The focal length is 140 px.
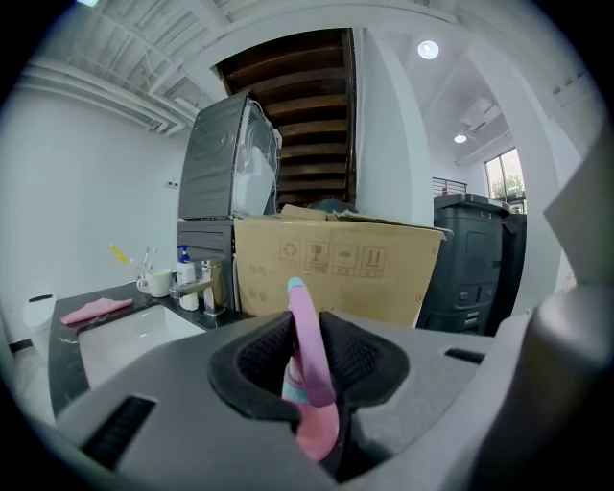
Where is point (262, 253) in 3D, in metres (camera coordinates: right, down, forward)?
(-0.111, 0.025, 0.353)

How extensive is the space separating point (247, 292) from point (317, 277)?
0.726 ft

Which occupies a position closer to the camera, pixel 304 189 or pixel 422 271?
pixel 422 271

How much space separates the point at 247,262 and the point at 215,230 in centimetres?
50.4

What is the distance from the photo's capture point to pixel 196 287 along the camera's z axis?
302 mm

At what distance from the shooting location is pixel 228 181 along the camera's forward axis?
0.68m

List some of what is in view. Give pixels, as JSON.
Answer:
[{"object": "pink spray bottle", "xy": [312, 385]}]

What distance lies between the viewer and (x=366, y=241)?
285mm

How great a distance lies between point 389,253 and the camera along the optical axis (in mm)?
281

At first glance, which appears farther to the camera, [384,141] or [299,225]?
[384,141]

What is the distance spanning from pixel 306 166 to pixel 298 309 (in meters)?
2.19

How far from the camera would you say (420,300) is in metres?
0.29

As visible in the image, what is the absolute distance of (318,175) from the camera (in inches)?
82.87

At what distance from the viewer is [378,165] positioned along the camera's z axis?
90.3cm

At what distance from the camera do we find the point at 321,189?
2211 mm

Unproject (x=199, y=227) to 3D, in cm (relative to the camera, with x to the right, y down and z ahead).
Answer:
(-64.6, -9.7, 75.3)

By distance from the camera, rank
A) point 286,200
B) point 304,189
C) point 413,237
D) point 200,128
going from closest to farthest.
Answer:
point 413,237 → point 200,128 → point 304,189 → point 286,200

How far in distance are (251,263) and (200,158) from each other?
86.7 cm
